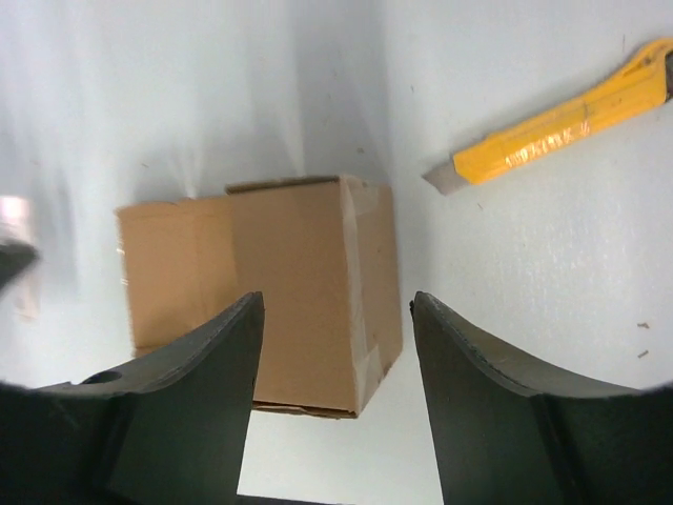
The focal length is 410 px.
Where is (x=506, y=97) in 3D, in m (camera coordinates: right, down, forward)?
(0.099, -0.095, 0.246)

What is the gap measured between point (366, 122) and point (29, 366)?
1.325 feet

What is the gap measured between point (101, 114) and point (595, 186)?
377 millimetres

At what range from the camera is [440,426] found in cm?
11.0

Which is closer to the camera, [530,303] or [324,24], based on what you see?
[530,303]

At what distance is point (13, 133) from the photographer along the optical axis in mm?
382

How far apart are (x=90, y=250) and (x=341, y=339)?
0.945 feet

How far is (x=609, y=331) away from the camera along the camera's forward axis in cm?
24.1

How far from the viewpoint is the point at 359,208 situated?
204 millimetres

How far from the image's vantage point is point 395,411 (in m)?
0.289

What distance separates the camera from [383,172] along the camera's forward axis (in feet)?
0.899

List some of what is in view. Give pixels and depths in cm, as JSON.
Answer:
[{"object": "slim yellow utility knife", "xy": [568, 114], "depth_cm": 22.6}]

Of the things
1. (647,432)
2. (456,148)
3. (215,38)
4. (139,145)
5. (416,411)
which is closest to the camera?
(647,432)

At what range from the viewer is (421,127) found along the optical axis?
0.865ft

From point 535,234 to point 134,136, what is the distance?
0.314 m

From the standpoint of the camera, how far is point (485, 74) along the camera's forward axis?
0.815 feet

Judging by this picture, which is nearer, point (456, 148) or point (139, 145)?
point (456, 148)

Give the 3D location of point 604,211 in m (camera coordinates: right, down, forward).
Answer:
(0.152, -0.025, 0.236)
